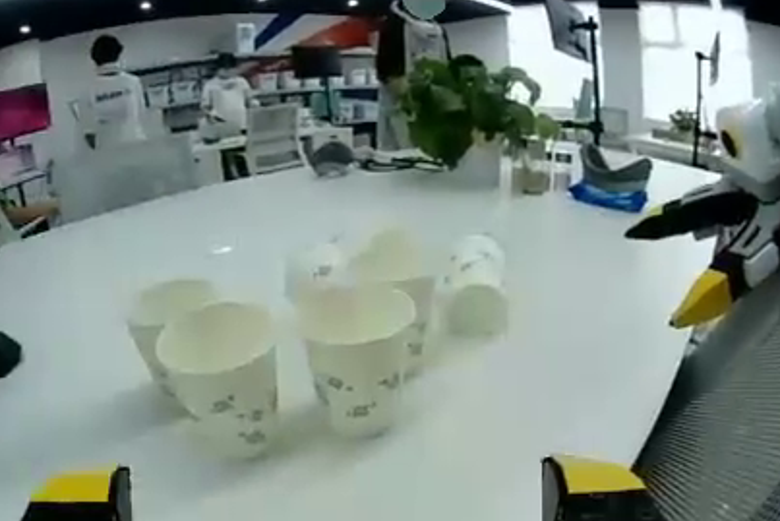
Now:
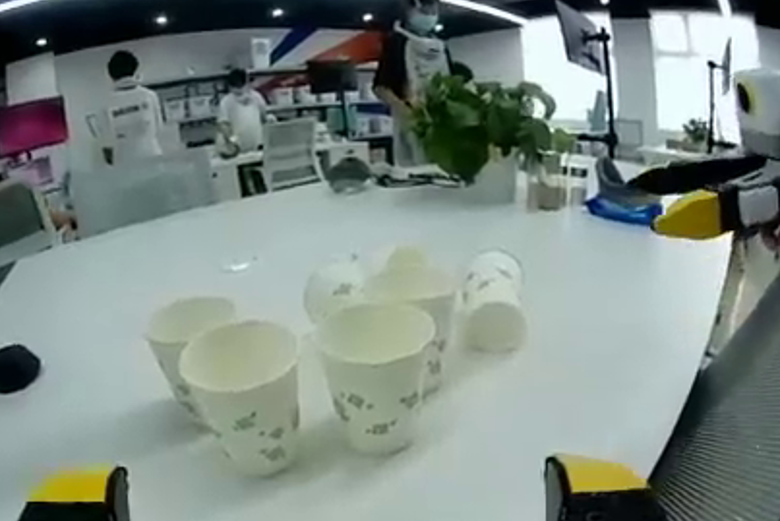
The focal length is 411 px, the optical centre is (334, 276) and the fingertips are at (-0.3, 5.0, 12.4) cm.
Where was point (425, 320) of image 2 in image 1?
[405, 302]
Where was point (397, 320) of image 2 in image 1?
[377, 302]
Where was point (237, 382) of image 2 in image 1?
[215, 364]
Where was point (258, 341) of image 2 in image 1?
[237, 323]
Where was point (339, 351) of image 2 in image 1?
[319, 333]
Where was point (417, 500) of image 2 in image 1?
[399, 483]
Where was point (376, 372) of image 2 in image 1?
[356, 354]
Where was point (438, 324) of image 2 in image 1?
[419, 306]
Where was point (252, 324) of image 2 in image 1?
[231, 306]
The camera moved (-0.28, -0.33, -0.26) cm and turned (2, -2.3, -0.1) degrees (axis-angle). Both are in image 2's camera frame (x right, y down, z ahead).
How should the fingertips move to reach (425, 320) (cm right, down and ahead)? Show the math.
In image 1: (405, 302)
Lens distortion: small
Without the rotation = (405, 302) rotated by (-2, 2.3, 0.1) degrees = (422, 317)
Shift in x = 422 - 425 = -3 px, too small to triangulate
Estimated depth ~ 25.5 cm
Right of the camera = (x - centre x) * depth / focal length = (425 - 334) * 25.5 / 411 = 5.6 cm
Down from the camera = (y - centre y) * depth / focal length = (320 - 276) * 25.5 / 411 = 2.7 cm
Offset = (right, down, depth) - fingertips = (5.6, 2.7, 25.5) - (-0.3, 5.0, 12.4) = (5.9, -2.3, 13.1) cm
Would closing now pinch that exact spot? no
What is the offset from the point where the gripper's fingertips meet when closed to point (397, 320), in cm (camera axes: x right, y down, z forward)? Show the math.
In image 1: (377, 302)
Lens distortion: small
Without the rotation = (377, 302) rotated by (-2, 2.3, 0.1) degrees = (394, 317)
Shift in x = 394 - 397 = -3 px, too small to triangulate
Estimated depth ~ 26.7 cm
Right of the camera = (x - centre x) * depth / focal length = (397 - 334) * 26.7 / 411 = 4.1 cm
Down from the camera = (y - centre y) * depth / focal length = (320 - 276) * 26.7 / 411 = 2.9 cm
Offset = (right, down, depth) - fingertips = (4.1, 2.9, 26.7) - (-0.3, 5.0, 12.4) = (4.4, -2.1, 14.3) cm
Would closing now pinch that exact spot? no
